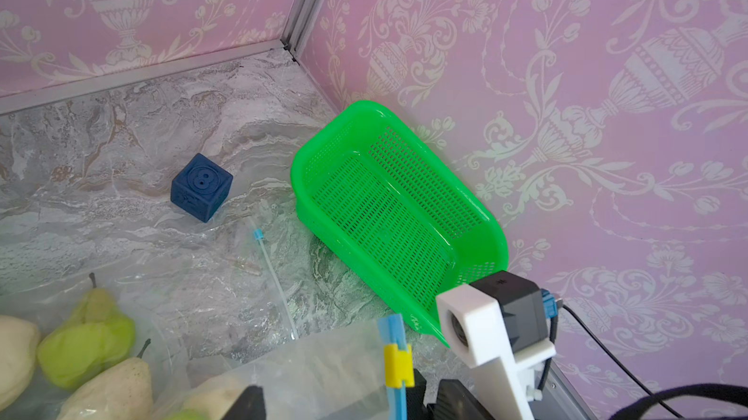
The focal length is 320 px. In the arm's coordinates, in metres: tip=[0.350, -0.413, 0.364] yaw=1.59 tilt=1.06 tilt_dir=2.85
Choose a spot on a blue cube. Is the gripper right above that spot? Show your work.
Blue cube: at (201, 184)
Where the gripper would land: (205, 405)
Error right in the image ≈ -0.059 m
Error up in the image ≈ 0.233 m
Image right, in the arm's axes = (cos(yaw), sin(yaw)) = (cos(1.59), sin(1.59)) = (-0.019, 1.000)
Image up, in the arm's axes = (-sin(yaw), cos(yaw)) = (-1.000, -0.019)
Move = error right × image right + error up × image up = -0.059 × (-0.019, 1.000) + 0.233 × (-1.000, -0.019) = (-0.232, -0.063) m
New position = tip + move = (0.350, -0.413) + (-0.232, -0.063) = (0.118, -0.476) m
Distance to move = √((-0.232)² + (-0.063)²) = 0.240 m
Lined up (within 0.02 m)? 0.240 ≥ 0.02, so no
